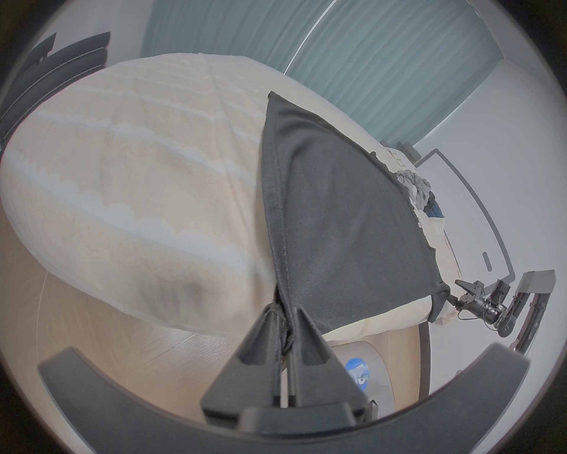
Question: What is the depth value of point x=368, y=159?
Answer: 37.6cm.

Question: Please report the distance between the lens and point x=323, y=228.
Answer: 16.2cm from the camera.

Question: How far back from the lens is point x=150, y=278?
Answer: It's roughly 7.0cm from the lens.

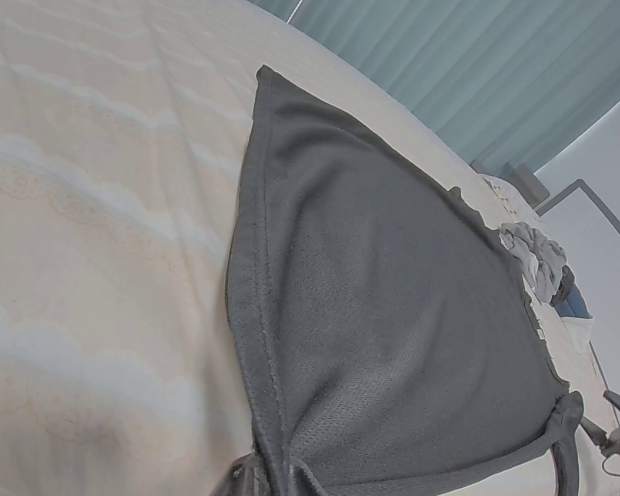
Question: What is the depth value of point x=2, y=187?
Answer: 9.0cm.

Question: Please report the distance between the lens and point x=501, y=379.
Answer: 24.0cm from the camera.

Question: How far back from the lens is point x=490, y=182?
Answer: It's roughly 151.0cm from the lens.

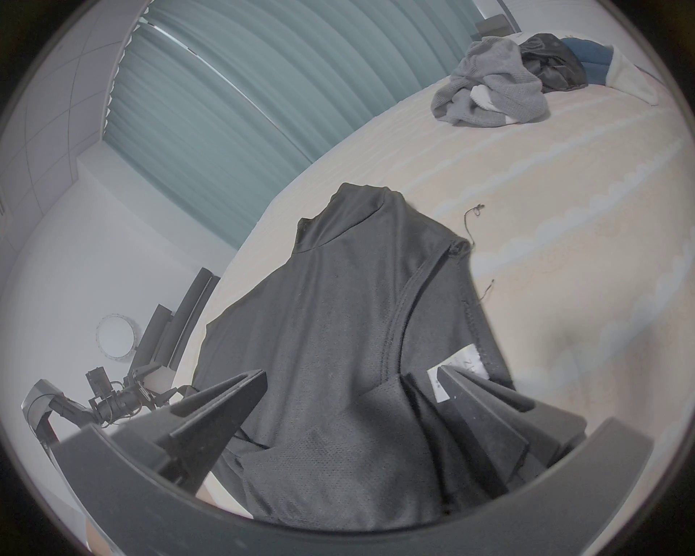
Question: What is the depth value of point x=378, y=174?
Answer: 29.4cm.

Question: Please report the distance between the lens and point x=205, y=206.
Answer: 173.9cm from the camera.

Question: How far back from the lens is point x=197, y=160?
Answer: It's roughly 131.3cm from the lens.

